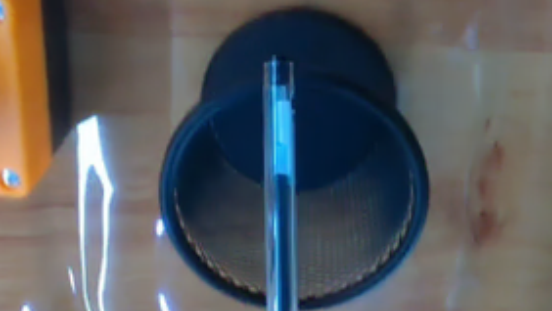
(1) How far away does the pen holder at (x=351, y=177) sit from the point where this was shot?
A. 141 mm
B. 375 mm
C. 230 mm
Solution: B.
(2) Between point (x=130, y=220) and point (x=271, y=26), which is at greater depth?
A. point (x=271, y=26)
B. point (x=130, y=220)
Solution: B.
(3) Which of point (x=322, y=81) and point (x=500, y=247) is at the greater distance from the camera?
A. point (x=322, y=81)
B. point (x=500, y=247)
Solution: B.
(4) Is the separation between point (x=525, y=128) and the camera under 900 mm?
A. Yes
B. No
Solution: A.
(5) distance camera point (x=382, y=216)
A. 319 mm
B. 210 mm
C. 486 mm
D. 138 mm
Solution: A.
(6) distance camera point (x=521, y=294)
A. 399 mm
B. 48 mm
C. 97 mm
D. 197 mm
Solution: A.
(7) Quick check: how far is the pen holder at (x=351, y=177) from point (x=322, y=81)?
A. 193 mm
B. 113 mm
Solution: B.
